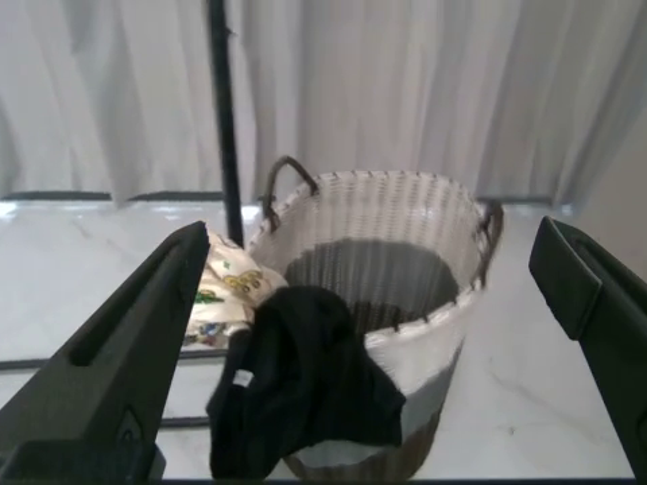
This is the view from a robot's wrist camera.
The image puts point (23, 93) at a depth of 133 centimetres.
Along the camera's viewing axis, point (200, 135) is 146 centimetres out.
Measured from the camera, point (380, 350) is 47 centimetres away.
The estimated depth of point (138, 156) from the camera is 145 centimetres.
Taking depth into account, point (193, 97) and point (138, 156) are 27 centimetres apart.
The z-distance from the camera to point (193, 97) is 139 centimetres.
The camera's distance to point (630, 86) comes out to 141 centimetres.
